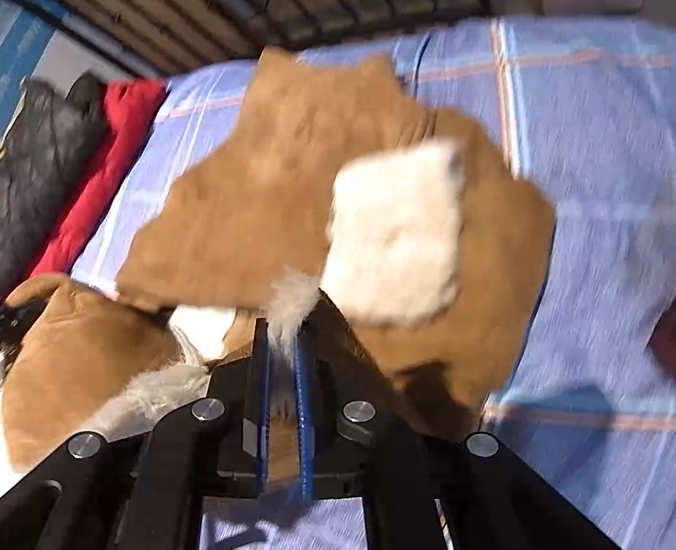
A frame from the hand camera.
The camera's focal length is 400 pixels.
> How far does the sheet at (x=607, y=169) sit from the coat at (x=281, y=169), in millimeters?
About 302 mm apart.
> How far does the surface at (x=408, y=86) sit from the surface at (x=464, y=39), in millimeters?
About 84 mm apart.
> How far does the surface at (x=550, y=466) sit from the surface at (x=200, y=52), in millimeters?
About 1321 mm apart.
